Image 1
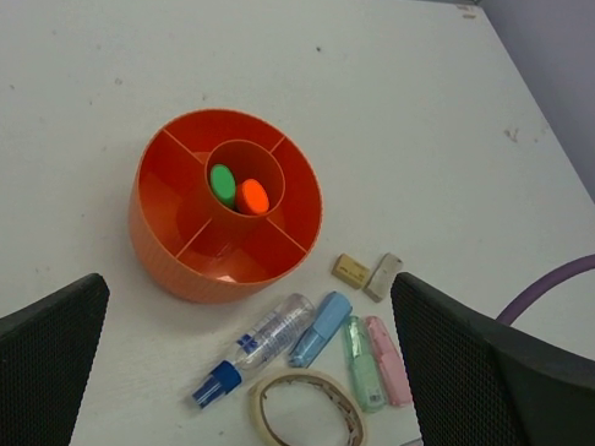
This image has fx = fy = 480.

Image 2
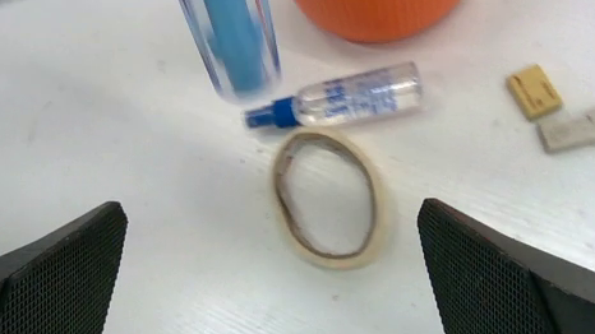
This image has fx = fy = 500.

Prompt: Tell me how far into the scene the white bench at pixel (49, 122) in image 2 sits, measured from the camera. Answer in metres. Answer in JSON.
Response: {"answer_m": 0.467}

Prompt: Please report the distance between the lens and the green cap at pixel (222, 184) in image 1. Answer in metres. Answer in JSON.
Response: {"answer_m": 0.328}

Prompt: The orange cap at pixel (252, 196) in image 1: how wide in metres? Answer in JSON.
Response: {"answer_m": 0.022}

